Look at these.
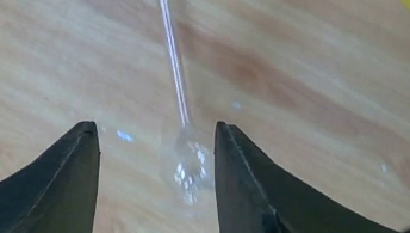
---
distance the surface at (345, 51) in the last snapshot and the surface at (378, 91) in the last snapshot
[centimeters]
2.2 centimeters
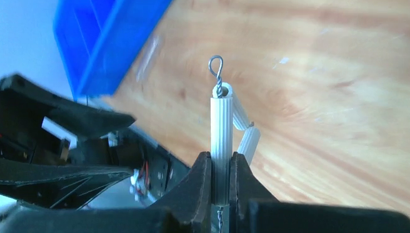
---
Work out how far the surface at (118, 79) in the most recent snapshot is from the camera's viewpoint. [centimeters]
61.1 centimeters
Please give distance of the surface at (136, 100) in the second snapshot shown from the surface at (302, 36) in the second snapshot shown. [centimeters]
38.4 centimeters
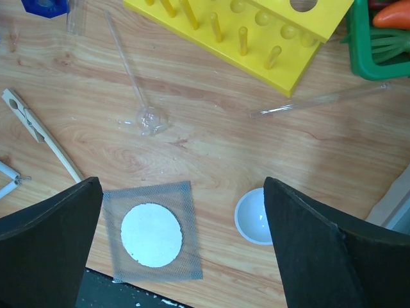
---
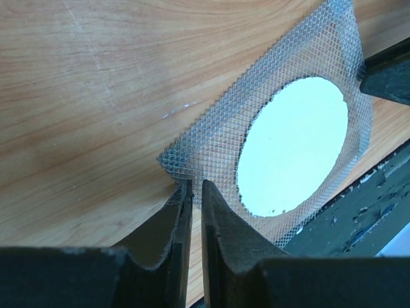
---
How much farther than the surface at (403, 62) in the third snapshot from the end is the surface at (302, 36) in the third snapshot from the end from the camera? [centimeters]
6.7 centimeters
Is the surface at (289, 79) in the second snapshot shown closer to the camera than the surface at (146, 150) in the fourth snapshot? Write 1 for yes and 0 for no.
0
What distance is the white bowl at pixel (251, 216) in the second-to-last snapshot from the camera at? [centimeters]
32.2 centimeters
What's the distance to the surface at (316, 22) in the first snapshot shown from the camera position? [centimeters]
21.4 centimeters
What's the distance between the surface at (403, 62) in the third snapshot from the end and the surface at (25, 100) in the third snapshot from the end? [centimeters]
35.0 centimeters
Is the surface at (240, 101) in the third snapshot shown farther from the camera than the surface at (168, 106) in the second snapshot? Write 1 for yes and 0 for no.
0
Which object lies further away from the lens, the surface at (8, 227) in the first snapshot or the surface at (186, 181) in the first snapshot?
the surface at (186, 181) in the first snapshot
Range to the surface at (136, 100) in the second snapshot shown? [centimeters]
57.8 centimeters
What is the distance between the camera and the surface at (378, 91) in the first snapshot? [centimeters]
22.1 centimeters
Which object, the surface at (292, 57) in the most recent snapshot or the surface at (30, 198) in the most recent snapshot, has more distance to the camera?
the surface at (292, 57) in the most recent snapshot
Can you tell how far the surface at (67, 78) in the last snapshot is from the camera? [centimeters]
10.4 centimeters
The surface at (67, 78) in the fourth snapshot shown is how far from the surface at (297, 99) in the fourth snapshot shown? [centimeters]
11.5 centimeters
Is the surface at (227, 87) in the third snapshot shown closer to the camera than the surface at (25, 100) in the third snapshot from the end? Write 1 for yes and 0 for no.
0
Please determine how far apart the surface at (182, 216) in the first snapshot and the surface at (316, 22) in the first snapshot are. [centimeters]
10.9 centimeters
